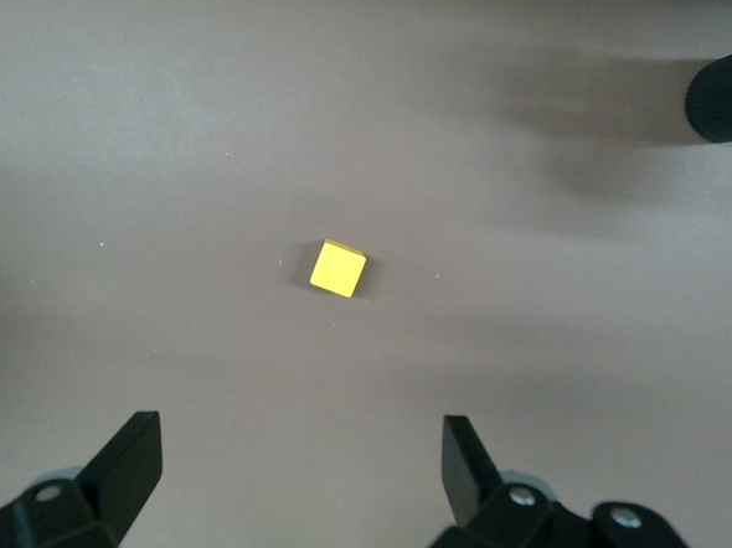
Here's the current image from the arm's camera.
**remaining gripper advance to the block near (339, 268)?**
Approx. 0.379 m.

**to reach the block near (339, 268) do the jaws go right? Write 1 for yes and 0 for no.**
1

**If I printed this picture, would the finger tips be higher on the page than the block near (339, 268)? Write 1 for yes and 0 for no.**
0.

